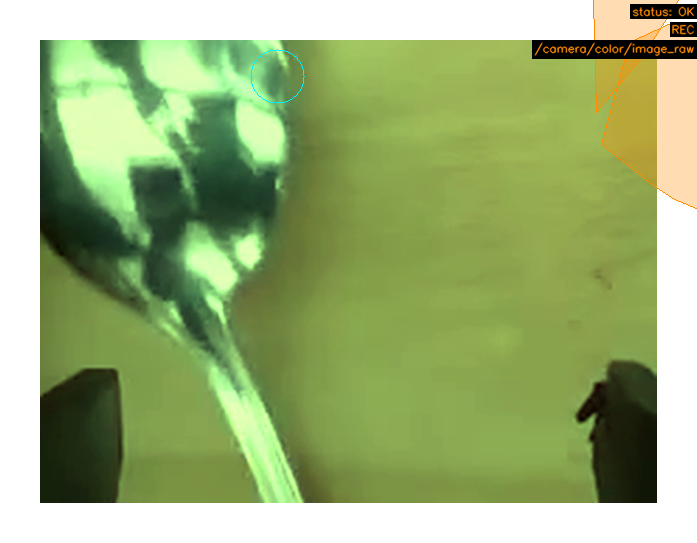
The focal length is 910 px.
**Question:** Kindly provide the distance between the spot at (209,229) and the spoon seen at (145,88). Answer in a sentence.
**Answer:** The distance is about 2 cm.

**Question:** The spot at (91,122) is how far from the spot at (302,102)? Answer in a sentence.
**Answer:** I'd say 3 cm.

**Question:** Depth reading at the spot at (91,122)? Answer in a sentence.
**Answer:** The depth is 11 cm.

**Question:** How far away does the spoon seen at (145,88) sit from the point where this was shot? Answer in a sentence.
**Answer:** That's 11 cm.

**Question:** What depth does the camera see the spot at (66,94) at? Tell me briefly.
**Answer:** 11 cm.

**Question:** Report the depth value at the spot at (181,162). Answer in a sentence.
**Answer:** Its depth is about 11 cm.

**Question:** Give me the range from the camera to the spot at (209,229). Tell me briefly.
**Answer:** About 11 cm.

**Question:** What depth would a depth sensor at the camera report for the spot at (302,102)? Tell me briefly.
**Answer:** Roughly 11 cm.

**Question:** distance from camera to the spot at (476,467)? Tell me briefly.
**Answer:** 12 cm, roughly.

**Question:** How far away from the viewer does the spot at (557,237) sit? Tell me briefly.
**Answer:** 11 cm from the camera.

